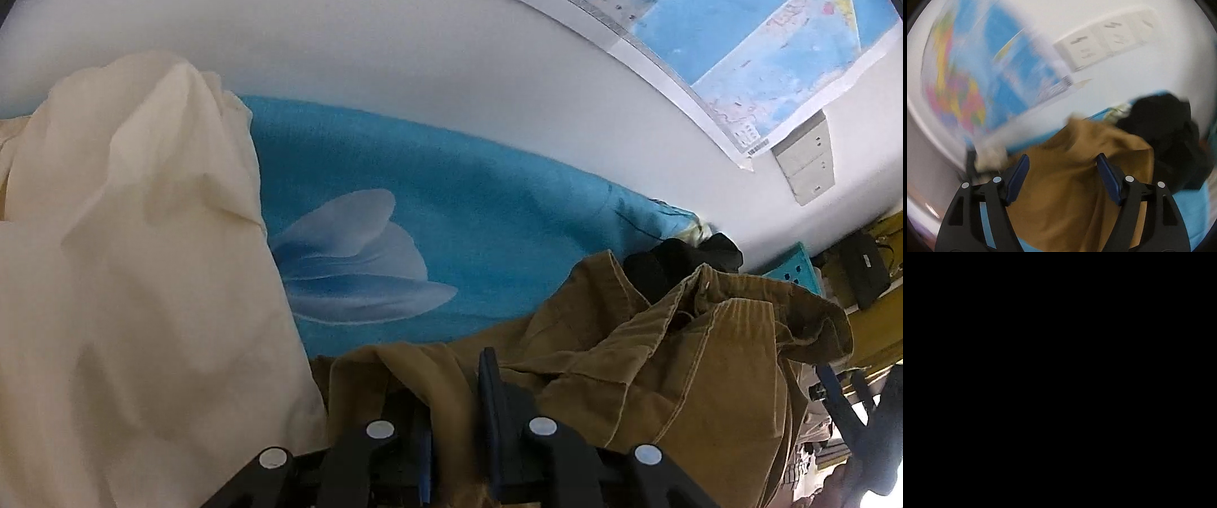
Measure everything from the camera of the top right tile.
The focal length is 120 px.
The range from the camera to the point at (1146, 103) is 0.24 meters.
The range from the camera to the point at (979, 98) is 0.34 meters.
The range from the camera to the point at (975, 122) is 0.44 meters.
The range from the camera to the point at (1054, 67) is 0.25 meters.
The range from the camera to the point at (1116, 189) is 0.07 meters.
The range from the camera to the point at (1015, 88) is 0.30 meters.
